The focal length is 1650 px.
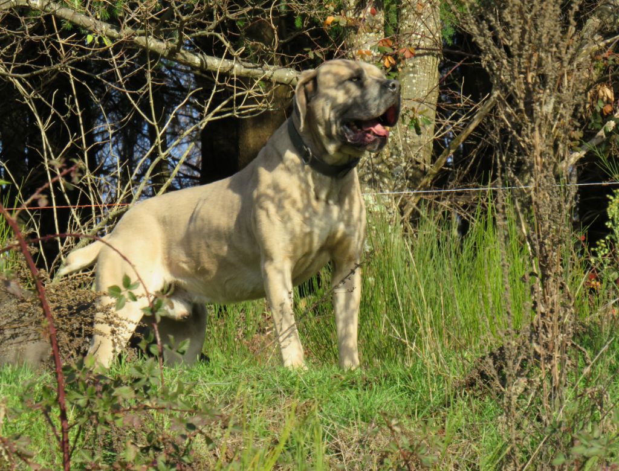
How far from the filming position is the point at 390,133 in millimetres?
16125

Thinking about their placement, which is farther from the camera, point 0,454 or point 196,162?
point 196,162

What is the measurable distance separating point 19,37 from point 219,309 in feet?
10.3

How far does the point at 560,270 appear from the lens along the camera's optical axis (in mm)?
6242

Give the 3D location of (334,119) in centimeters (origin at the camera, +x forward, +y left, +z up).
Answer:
(1027, -16, 73)

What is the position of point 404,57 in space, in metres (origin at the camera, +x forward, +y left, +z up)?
(15.23, -0.88, 1.65)

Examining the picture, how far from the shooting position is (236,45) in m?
17.3

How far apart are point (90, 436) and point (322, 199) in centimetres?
389

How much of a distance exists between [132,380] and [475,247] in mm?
8474

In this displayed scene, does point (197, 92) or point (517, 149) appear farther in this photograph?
point (197, 92)

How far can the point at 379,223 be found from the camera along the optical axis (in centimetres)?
1291

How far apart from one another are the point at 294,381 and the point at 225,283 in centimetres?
270

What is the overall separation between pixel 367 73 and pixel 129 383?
5.09 metres

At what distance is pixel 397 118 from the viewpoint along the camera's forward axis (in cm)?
1023

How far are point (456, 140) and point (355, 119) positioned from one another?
680 centimetres

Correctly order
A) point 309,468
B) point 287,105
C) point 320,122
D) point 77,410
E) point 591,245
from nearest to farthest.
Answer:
point 309,468 → point 77,410 → point 320,122 → point 287,105 → point 591,245

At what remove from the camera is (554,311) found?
20.5ft

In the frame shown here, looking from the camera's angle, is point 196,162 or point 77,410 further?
point 196,162

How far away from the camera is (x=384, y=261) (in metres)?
12.2

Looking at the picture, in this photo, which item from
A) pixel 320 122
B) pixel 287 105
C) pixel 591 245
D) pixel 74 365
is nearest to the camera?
pixel 74 365

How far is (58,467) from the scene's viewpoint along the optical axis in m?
6.45

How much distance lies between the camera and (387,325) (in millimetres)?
11711

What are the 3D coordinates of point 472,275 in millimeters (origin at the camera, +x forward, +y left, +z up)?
(12609, -1248, -308)
